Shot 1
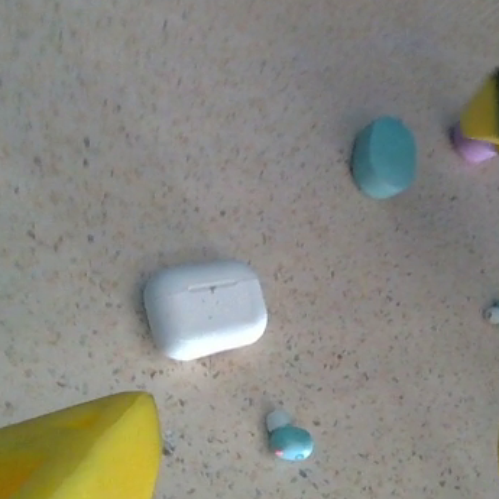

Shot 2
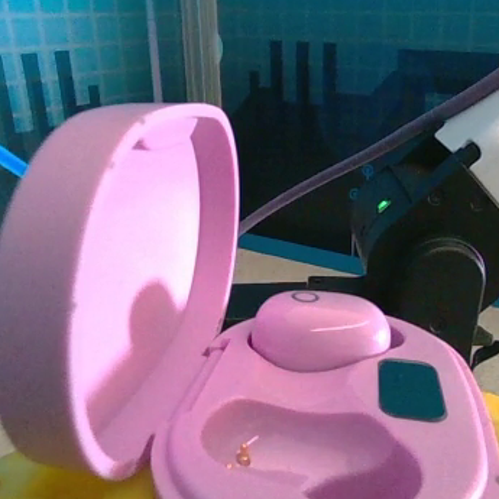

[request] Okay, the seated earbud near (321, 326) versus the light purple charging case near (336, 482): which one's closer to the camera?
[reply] The light purple charging case is the nearer one.
